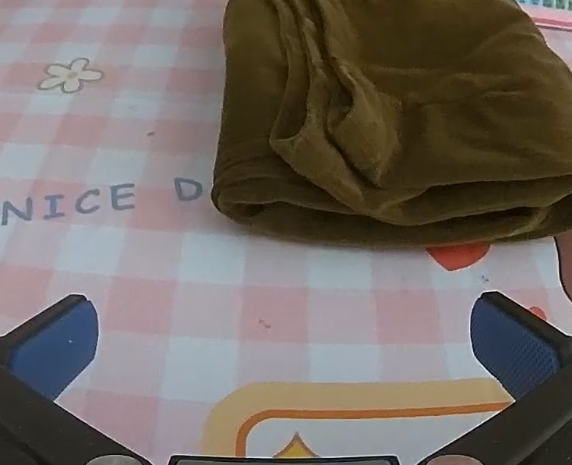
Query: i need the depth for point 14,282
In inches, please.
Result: 8.8
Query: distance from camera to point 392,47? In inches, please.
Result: 11.0
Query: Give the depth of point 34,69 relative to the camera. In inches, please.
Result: 12.9
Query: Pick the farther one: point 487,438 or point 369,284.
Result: point 369,284
